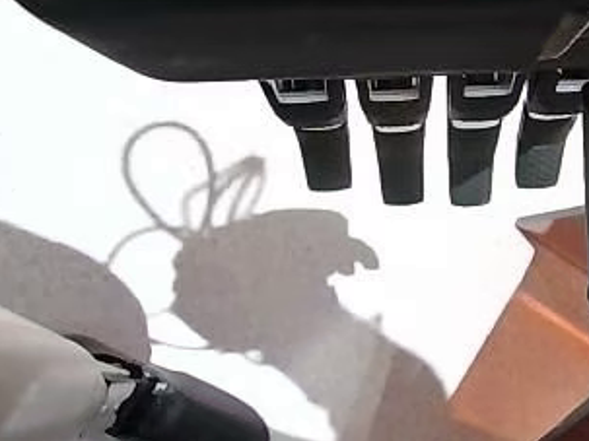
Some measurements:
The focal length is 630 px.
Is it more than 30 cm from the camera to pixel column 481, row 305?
Yep.
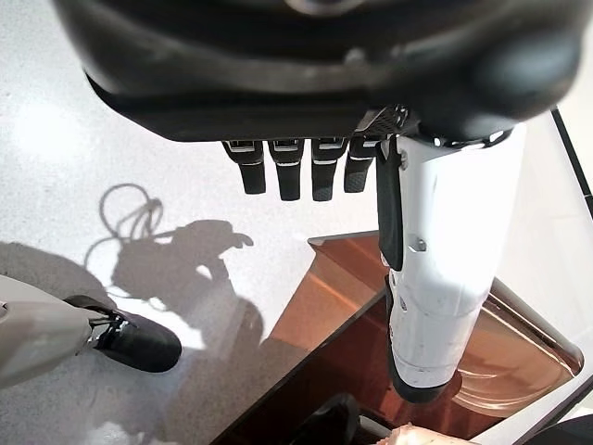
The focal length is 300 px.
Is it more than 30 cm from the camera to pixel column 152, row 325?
Yep.
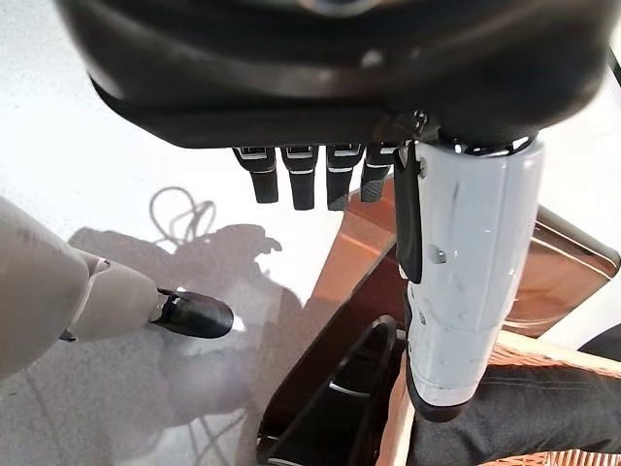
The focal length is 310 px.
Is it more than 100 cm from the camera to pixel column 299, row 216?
Nope.
